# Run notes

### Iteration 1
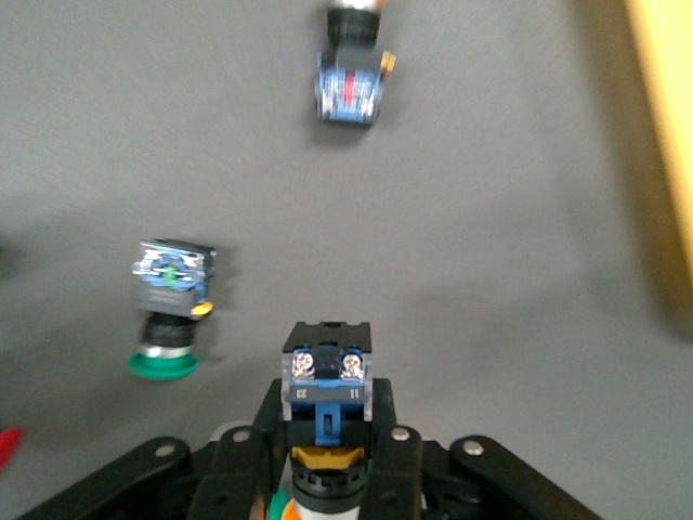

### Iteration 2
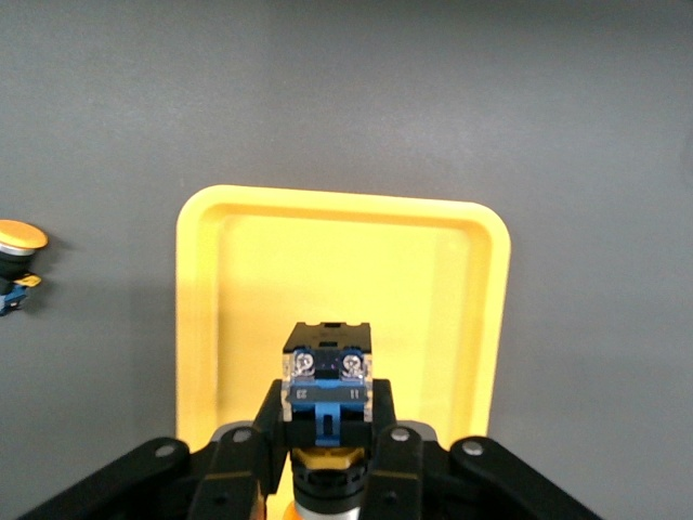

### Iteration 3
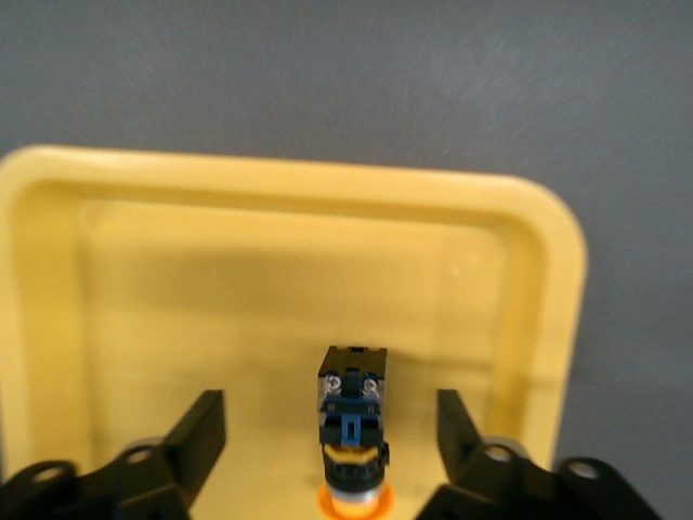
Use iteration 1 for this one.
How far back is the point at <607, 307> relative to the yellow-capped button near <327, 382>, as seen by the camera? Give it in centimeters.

That's about 15.3 centimetres.

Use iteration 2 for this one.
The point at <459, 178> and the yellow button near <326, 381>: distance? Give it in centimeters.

They're about 27.2 centimetres apart.

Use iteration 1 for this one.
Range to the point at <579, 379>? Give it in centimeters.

29.6 centimetres from the camera.

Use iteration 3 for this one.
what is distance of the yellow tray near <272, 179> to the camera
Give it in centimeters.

The yellow tray near <272, 179> sits about 18.3 centimetres away.

